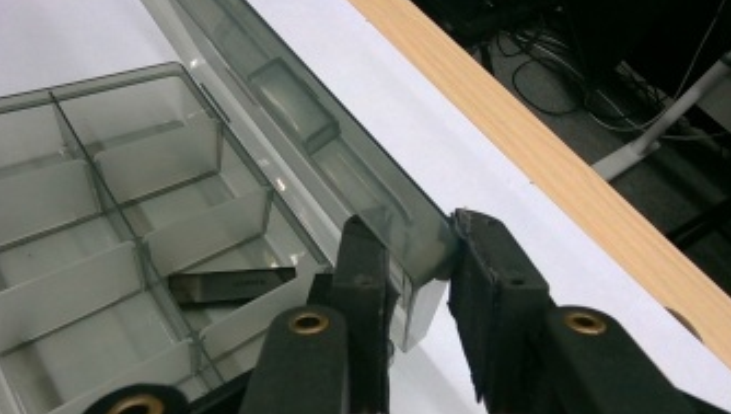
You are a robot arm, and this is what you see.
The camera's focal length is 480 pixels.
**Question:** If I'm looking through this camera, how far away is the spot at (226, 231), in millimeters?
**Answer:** 238 mm.

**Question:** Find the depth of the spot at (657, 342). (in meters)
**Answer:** 0.292 m.

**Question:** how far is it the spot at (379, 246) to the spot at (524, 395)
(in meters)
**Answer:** 0.036 m.

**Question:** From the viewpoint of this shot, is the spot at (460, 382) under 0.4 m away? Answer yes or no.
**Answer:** Yes.

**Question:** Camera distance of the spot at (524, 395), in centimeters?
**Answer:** 7.7 cm.

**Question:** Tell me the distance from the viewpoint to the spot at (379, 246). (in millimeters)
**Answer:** 90 mm.

